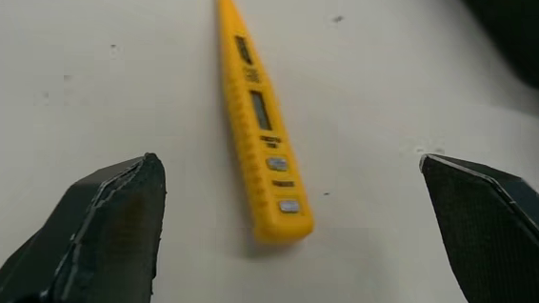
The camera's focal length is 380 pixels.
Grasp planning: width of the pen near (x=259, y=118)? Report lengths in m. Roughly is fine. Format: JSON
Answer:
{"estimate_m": 0.02}
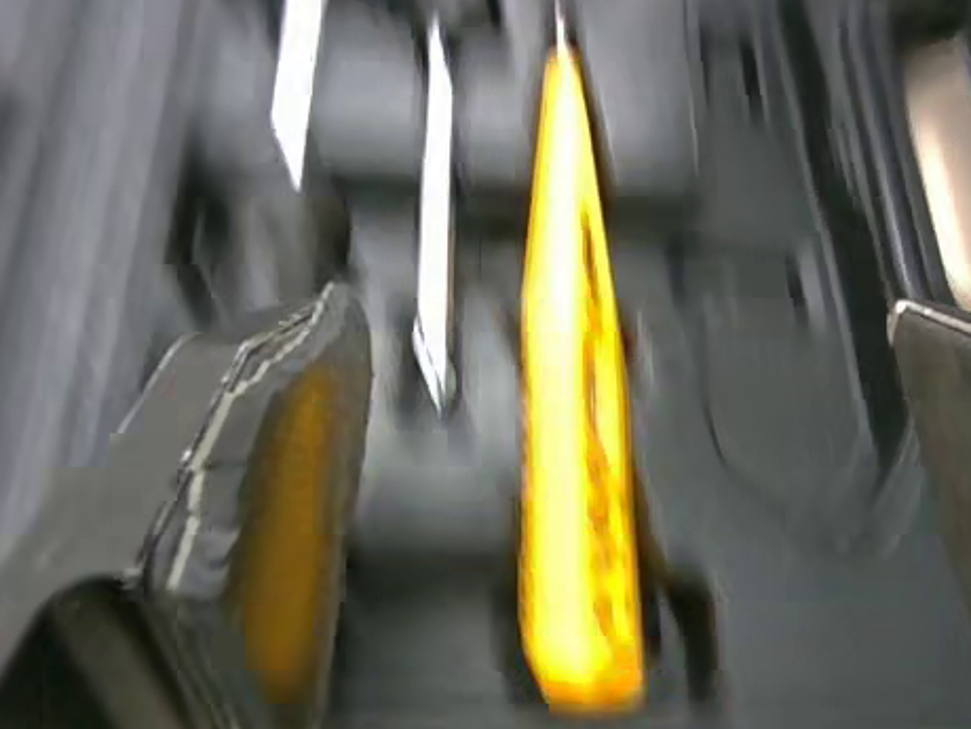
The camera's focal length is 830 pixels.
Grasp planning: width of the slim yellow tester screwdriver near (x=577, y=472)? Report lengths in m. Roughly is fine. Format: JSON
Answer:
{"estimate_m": 0.02}
